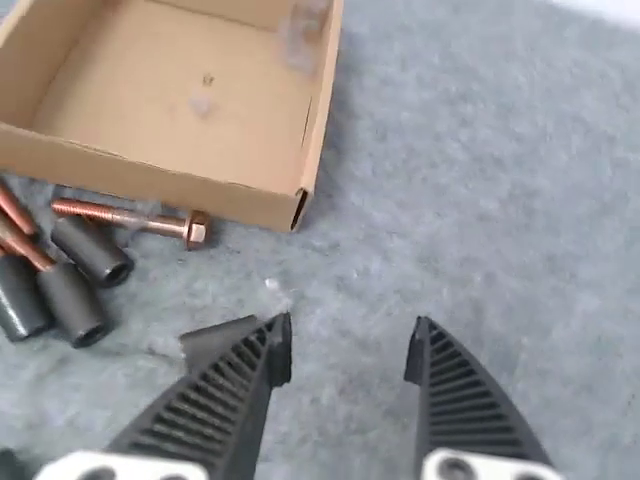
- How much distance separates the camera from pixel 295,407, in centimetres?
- The depth is 19.7 cm.
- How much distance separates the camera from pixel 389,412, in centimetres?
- The depth is 20.3 cm.
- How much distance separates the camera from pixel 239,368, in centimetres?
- The depth is 10.2 cm.
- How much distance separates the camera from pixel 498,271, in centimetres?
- The depth is 24.7 cm.
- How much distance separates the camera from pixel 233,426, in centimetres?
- The depth is 8.5 cm.
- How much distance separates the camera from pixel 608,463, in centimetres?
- The depth is 21.3 cm.
